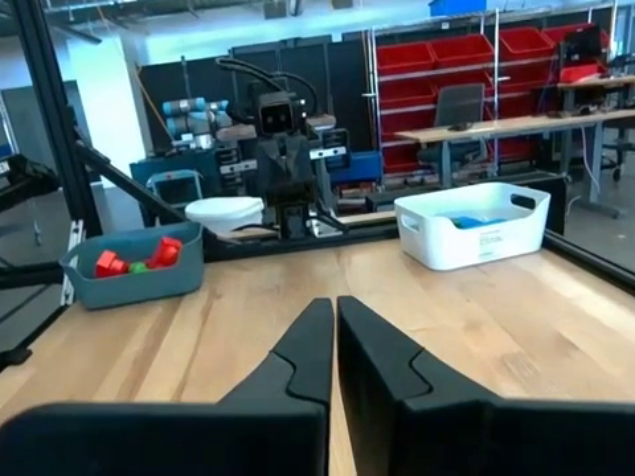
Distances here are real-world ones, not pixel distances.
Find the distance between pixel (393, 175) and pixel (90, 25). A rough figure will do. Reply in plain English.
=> Around 3.5 m, point to point.
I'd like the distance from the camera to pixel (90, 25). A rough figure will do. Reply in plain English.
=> Estimated at 4.4 m.
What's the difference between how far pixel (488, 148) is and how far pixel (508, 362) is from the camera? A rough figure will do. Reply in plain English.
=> It's 3.5 m deeper.
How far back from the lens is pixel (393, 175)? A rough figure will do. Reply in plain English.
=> Looks like 3.9 m.
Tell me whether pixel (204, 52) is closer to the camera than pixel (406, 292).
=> no
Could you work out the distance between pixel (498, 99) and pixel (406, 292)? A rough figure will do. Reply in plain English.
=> About 3.8 m apart.
